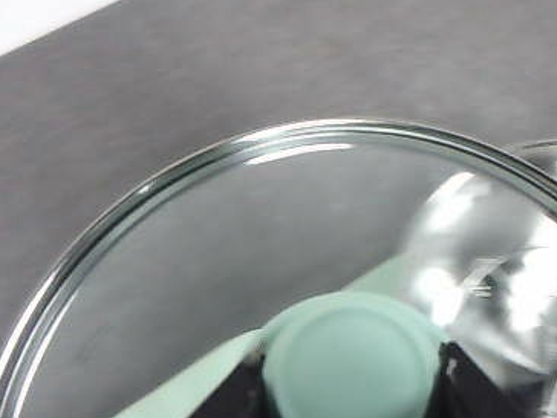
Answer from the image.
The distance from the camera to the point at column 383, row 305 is 11cm.
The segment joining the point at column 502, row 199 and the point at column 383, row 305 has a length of 7cm.
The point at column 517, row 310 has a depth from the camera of 17cm.
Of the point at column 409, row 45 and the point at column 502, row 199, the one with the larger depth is the point at column 409, row 45.
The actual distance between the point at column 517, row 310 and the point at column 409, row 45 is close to 36cm.
